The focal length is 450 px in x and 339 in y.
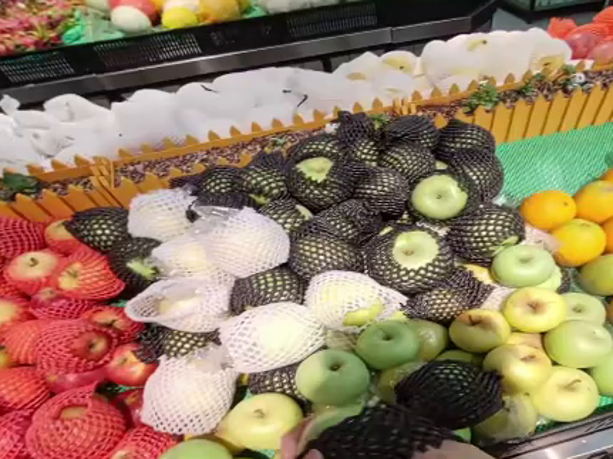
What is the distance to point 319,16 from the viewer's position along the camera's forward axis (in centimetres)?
240.2

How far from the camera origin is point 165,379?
477 mm

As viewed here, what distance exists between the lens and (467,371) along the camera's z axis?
0.410m

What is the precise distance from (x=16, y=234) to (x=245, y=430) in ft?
1.788

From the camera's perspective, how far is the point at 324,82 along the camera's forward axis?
96.9 cm

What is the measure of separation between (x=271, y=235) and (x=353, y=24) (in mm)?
2346

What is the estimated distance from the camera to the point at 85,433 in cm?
46.0

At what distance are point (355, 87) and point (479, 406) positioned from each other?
0.861m

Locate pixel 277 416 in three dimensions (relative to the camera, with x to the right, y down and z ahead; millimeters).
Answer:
(-33, 257, 443)

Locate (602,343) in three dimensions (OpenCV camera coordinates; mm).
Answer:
(329, 165, 428)

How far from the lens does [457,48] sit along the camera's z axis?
1155 mm

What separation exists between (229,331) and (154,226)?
24.7cm

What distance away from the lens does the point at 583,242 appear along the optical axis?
22.13 inches

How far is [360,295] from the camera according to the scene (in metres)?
0.488

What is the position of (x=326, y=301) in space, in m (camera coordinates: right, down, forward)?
(0.023, 0.106, 0.491)

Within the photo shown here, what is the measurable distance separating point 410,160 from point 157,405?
1.722ft

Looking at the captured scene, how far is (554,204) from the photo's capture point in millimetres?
634
